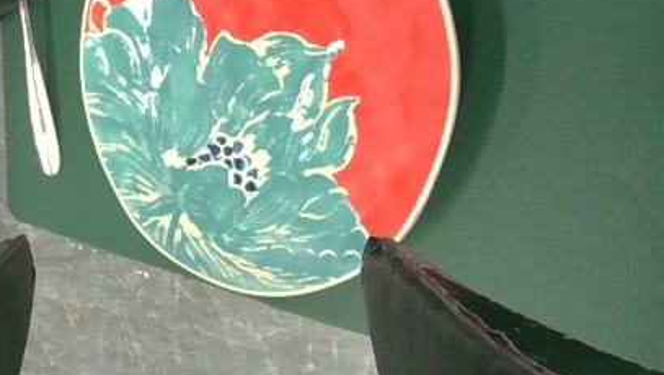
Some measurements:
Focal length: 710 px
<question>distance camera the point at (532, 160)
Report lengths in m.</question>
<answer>Maybe 0.31 meters.</answer>
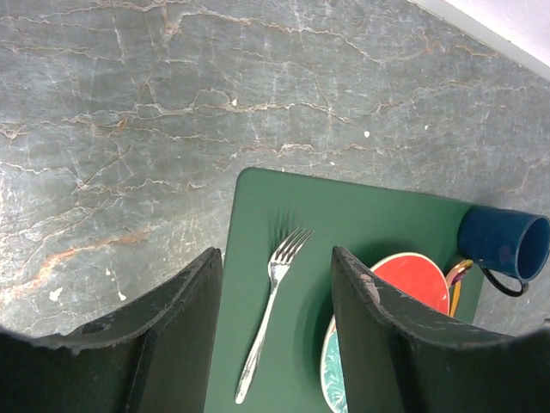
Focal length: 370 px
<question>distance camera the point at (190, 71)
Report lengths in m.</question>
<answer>Maybe 0.30 meters.</answer>
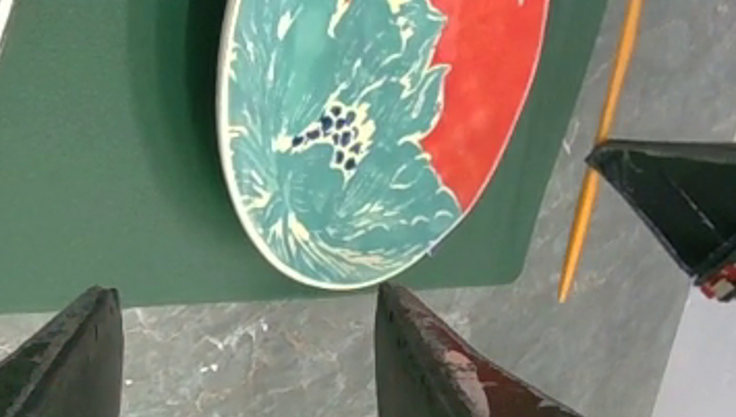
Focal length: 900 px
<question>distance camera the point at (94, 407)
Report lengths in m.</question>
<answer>Maybe 0.12 meters.</answer>
